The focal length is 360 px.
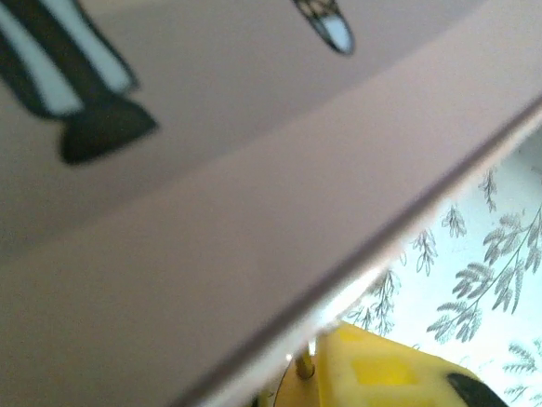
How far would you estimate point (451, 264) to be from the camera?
0.501 ft

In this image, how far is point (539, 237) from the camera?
183 millimetres

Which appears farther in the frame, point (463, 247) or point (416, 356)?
point (463, 247)

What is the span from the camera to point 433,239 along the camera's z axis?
151 millimetres

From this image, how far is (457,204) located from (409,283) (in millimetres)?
48

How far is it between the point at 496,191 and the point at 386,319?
96 mm

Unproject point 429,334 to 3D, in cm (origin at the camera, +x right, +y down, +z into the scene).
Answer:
(6.3, 5.2, 14.0)

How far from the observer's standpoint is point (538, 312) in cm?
17.1

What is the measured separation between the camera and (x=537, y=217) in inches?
7.33

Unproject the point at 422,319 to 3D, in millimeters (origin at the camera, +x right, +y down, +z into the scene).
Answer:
(60, 46, 140)

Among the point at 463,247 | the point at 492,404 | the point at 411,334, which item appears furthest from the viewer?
the point at 463,247

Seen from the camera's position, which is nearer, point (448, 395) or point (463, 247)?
point (448, 395)

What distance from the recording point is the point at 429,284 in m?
0.145

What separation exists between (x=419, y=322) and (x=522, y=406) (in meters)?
0.068

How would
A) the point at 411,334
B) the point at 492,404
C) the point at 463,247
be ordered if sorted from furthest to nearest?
the point at 463,247 > the point at 411,334 > the point at 492,404

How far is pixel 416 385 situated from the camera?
0.063 m

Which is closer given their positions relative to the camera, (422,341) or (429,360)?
(429,360)

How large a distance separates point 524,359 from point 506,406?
5.45 inches

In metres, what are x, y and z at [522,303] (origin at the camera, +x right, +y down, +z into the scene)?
(0.120, 0.048, 0.167)

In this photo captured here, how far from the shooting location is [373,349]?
0.073 meters

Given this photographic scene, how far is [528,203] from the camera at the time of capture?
185 millimetres

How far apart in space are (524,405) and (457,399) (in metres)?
0.140

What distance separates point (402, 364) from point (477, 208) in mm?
123
